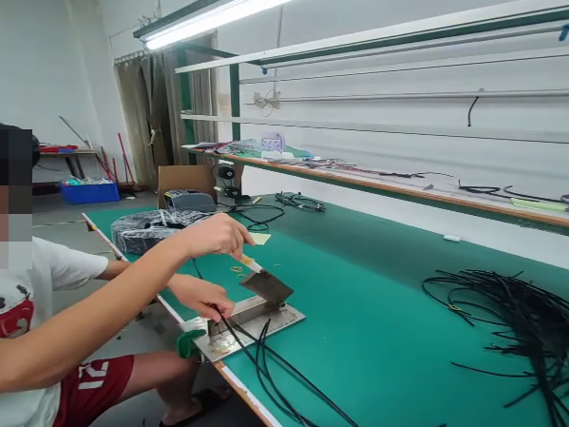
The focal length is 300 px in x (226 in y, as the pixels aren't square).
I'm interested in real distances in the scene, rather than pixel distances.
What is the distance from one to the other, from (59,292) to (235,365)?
468 mm

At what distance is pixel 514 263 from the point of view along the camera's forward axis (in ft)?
3.582

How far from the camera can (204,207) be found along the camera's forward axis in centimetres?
149.3

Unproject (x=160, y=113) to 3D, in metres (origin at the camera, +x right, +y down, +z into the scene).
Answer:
(-1.431, -1.516, 3.788)

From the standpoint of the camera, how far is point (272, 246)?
3.761ft

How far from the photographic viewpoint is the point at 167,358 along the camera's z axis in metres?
0.860

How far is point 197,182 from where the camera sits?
5.080 ft

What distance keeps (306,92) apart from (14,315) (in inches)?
73.56

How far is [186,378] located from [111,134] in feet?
16.842

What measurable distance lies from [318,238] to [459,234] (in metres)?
0.742

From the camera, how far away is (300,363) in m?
0.539

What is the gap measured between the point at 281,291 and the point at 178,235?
0.330 m

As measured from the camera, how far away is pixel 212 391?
1100mm

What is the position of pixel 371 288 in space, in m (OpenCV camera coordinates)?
(0.260, 0.302, 0.845)

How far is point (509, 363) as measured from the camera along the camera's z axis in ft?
1.782

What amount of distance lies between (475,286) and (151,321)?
176.3cm

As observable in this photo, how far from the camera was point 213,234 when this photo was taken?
1.456 feet

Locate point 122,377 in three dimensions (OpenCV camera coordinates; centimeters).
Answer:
(-44.3, 59.6, 76.7)
